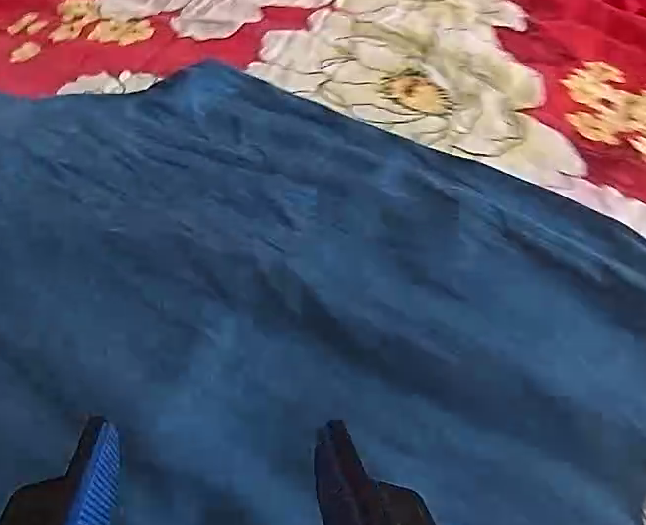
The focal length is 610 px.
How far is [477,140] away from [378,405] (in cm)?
15.0

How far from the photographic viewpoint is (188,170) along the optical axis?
0.760 ft

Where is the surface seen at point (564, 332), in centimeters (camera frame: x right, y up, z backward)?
(7.8, -2.1, -18.4)

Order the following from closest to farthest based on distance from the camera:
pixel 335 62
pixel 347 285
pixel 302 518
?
pixel 302 518 < pixel 347 285 < pixel 335 62

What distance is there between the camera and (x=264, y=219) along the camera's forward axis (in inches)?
8.44

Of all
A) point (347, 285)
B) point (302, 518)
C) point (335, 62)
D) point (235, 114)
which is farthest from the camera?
point (335, 62)

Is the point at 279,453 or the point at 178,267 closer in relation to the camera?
the point at 279,453

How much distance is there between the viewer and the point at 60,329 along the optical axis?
0.186 meters

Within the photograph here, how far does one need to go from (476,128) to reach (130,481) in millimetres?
218

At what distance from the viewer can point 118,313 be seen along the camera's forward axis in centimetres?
18.9

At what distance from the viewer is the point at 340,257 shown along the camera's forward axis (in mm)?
205

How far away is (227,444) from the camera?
0.535 ft

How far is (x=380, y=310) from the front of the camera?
0.192 metres

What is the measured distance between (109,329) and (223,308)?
0.037 metres

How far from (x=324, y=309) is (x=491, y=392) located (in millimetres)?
58

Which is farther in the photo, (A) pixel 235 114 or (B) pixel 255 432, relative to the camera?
(A) pixel 235 114

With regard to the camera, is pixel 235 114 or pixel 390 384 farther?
pixel 235 114

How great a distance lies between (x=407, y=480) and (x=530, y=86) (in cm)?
23.7

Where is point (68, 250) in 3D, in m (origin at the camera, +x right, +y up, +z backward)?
(-0.091, 0.005, -0.206)

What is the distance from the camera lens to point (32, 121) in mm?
245

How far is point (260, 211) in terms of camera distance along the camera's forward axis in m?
0.217

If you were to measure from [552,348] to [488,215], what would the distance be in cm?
5.5

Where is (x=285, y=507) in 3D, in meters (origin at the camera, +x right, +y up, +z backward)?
(-0.009, -0.065, -0.154)
